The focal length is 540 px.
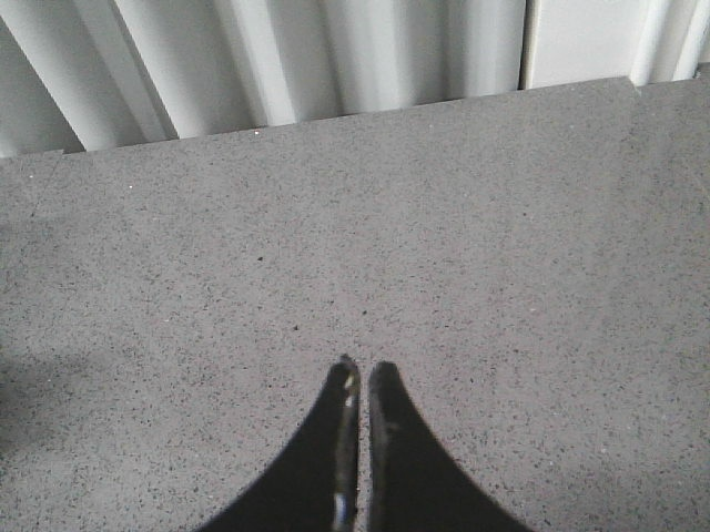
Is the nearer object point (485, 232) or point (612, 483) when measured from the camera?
point (612, 483)

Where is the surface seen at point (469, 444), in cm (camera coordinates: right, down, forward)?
(7.7, 13.2, 37.8)

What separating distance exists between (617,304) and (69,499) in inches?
17.15

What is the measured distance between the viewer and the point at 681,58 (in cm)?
59.2

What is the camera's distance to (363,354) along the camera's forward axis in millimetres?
437

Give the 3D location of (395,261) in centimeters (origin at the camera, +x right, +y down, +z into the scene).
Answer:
(3.3, 0.6, 49.6)

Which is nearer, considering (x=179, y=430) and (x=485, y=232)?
(x=179, y=430)

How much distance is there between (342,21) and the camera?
59.1cm

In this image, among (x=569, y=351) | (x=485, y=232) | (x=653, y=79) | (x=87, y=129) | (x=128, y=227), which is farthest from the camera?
(x=87, y=129)

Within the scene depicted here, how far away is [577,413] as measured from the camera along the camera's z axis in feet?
1.25

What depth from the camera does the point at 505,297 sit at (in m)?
0.45

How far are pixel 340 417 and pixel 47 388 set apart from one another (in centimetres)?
45.6

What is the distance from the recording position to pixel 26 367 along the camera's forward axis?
47.3 centimetres

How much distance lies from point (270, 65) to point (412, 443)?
597mm

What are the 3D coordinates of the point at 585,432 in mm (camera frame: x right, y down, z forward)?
(154, 122, 373)

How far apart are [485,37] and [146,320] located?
0.45 m

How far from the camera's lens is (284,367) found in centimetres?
43.9

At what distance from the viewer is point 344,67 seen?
0.64 m

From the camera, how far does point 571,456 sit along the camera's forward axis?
1.194 feet

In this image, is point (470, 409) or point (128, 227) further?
point (128, 227)

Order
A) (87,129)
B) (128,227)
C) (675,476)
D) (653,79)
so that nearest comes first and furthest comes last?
1. (675,476)
2. (128,227)
3. (653,79)
4. (87,129)

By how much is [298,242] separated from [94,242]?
0.723ft

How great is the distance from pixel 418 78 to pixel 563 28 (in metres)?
0.16
